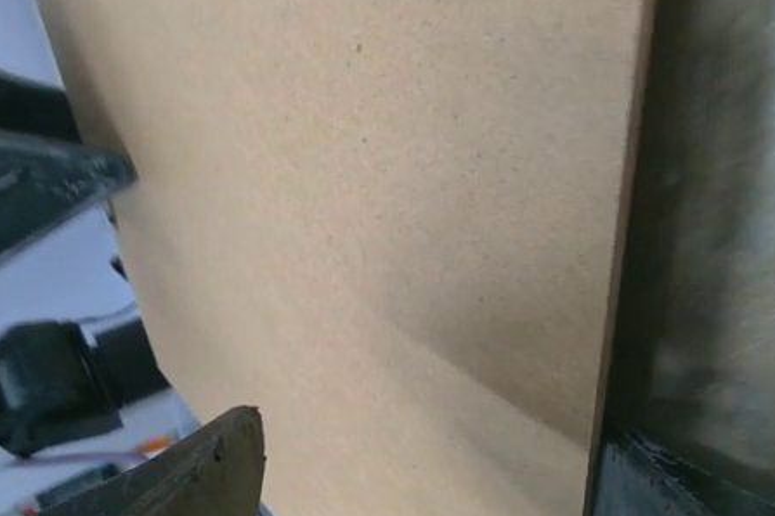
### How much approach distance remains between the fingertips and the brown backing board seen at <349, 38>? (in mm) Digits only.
50

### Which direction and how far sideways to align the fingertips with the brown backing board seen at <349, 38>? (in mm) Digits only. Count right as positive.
-13

